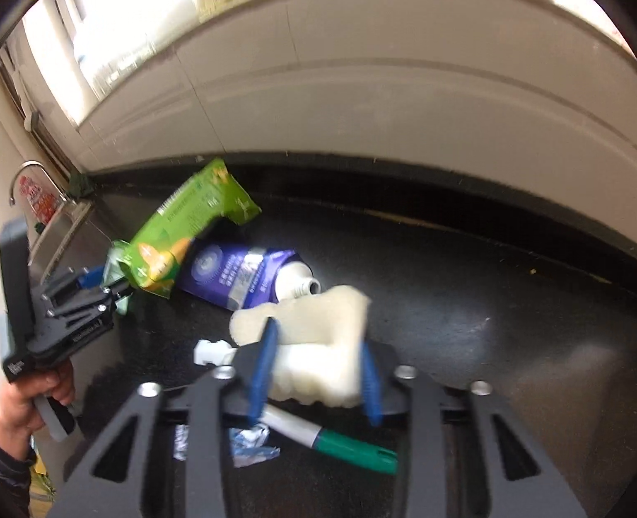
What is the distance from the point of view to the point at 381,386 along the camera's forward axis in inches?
3.02

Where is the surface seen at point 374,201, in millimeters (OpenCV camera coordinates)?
(43, -45, 191)

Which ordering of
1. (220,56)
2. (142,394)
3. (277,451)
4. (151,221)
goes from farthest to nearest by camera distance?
(151,221) > (220,56) > (277,451) > (142,394)

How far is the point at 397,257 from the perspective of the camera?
0.565 feet

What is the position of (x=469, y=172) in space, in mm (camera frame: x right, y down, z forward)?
(105, -61, 147)

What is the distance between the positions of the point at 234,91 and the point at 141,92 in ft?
0.471

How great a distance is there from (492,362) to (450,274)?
6.7 cm

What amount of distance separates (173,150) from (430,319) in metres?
0.329

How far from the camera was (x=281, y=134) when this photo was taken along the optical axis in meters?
0.192

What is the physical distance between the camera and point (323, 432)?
0.359 ft

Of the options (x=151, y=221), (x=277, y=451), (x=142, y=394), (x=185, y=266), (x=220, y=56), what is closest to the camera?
(x=142, y=394)

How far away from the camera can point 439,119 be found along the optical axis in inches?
5.05

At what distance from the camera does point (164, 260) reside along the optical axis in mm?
170

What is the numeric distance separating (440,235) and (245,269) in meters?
0.145

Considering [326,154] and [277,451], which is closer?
[277,451]

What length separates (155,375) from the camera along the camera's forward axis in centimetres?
15.7

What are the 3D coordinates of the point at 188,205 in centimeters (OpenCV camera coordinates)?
(-10.4, -4.3, 18.2)

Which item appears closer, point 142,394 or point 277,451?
point 142,394

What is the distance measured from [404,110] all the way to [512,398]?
19.0 cm

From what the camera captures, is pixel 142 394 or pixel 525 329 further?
pixel 525 329

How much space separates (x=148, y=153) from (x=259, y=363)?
360mm

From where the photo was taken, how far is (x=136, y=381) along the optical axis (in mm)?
156

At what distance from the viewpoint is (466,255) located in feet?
0.524
